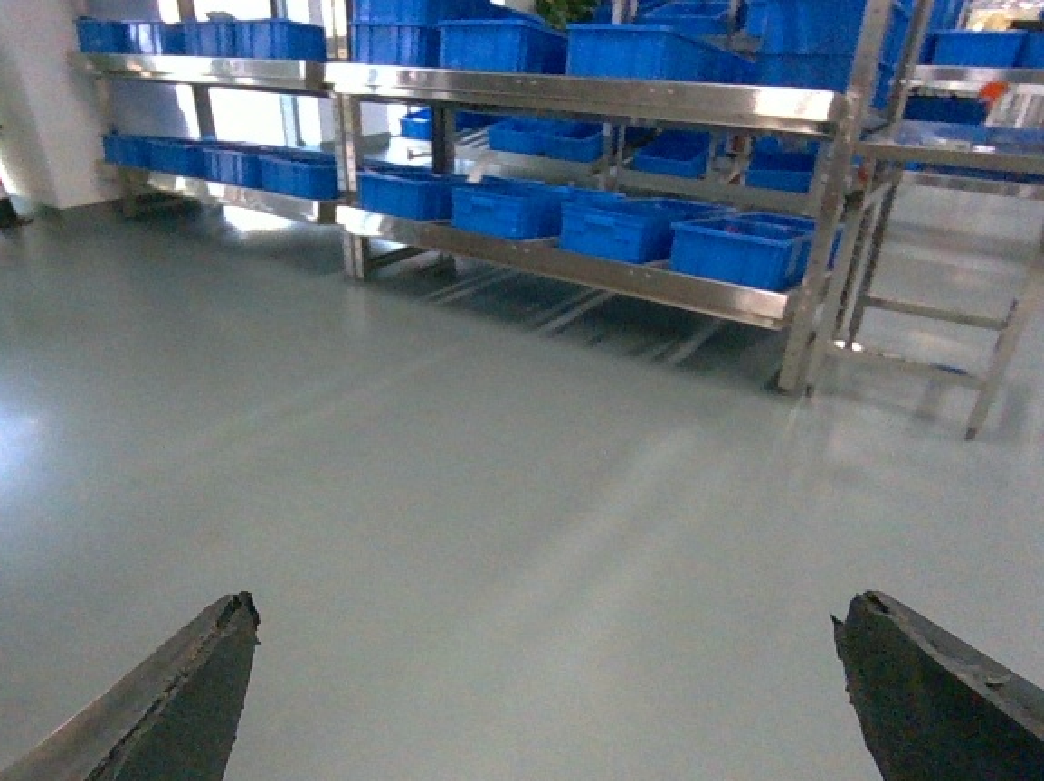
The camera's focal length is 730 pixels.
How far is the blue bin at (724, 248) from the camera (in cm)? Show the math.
Real size ≈ 40.4 cm
Edge pixels: (673, 239), (803, 263)
Size in the image = √((803 − 673)² + (263 − 239)²) = 132 px
Depth = focal length × real size / size in the image = 730 × 40.4 / 132 = 223.4 cm
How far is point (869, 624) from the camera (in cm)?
9.6
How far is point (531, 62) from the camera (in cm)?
234.4
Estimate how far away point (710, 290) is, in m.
2.24
